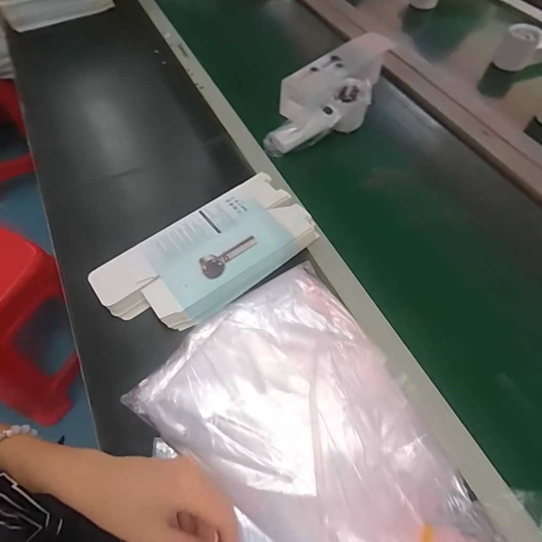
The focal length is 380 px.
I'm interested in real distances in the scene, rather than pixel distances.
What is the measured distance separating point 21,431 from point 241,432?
206 millimetres

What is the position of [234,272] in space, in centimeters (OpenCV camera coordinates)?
(-4.5, 0.2, 44.7)

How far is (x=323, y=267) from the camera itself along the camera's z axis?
50.4 centimetres

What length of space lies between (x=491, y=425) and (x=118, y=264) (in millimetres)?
843

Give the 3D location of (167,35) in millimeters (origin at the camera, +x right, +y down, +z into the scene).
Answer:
(-207, -464, 735)

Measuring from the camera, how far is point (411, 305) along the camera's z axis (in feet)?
2.939

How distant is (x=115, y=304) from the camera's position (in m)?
0.423

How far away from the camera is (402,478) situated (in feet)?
1.071

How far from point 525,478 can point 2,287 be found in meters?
1.115

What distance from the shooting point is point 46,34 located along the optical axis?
746mm

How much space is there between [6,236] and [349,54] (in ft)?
2.463

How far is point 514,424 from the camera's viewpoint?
0.839 m

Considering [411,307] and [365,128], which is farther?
[411,307]

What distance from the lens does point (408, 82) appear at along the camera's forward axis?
66.3 cm

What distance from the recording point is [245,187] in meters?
0.510

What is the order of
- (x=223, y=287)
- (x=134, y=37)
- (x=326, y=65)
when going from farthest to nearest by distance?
1. (x=134, y=37)
2. (x=326, y=65)
3. (x=223, y=287)

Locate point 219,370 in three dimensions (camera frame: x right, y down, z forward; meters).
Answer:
(-0.054, 0.101, 0.376)

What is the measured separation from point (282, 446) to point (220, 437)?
0.059 m

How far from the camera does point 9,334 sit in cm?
75.8

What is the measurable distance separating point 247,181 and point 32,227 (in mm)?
1164

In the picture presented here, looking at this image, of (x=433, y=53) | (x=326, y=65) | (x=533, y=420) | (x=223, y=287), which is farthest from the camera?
(x=433, y=53)

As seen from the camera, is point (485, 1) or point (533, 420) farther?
point (485, 1)
